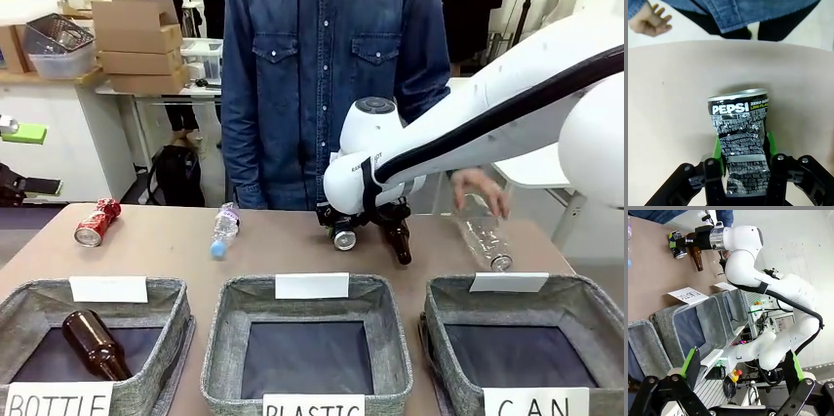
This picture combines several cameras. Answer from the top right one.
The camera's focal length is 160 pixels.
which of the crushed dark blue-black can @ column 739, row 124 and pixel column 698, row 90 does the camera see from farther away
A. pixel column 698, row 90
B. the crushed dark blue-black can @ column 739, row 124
A.
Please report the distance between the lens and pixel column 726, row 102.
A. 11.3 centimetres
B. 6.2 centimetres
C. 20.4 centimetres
A.
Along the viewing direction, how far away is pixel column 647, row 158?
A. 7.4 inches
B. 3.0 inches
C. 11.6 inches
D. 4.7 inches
A.
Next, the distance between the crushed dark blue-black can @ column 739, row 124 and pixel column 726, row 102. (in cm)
1.9 centimetres
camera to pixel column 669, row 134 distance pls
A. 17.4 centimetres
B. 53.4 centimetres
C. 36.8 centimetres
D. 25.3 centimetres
A.
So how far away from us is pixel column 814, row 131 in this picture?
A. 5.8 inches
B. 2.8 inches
A.
